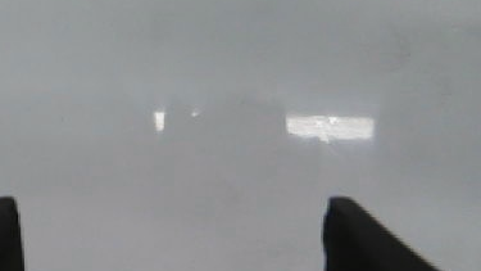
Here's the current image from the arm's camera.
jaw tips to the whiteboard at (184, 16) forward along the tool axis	19 centimeters
